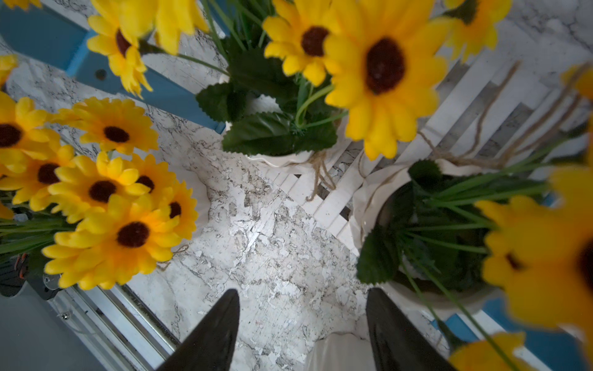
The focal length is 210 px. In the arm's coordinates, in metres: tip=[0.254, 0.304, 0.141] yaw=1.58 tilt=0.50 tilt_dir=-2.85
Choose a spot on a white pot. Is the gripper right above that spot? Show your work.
White pot: pixel (367, 210)
Going straight down, the gripper lands at: (317, 236)
Error right in the image ≈ 0.036 m
Error up in the image ≈ 0.037 m
Image right, in the arm's axes = (cos(yaw), sin(yaw)) = (cos(1.58), sin(1.58)) = (-0.009, 1.000)
Image up, in the arm's axes = (-sin(yaw), cos(yaw)) = (-1.000, -0.009)
Move = error right · image right + error up · image up = 0.036 · (-0.009, 1.000) + 0.037 · (-1.000, -0.009) = (-0.037, 0.036) m
Target = tip + move = (0.254, 0.304) + (-0.037, 0.036) = (0.217, 0.340) m
Distance to move = √((-0.037)² + 0.036²) = 0.052 m
Lined up (within 0.02 m)? 0.052 ≥ 0.02, so no
